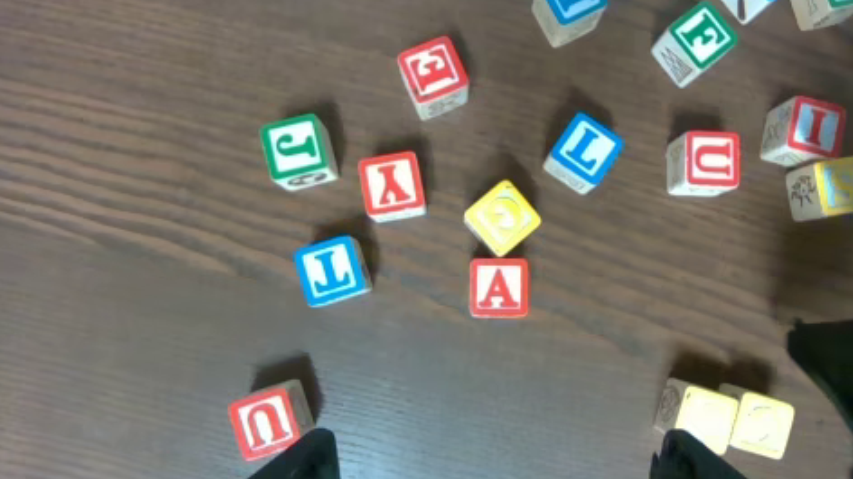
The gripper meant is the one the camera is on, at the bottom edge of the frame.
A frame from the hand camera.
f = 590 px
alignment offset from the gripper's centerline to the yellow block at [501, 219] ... 0.5cm to the right and 4.7cm down.
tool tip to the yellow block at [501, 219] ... 22.0cm.
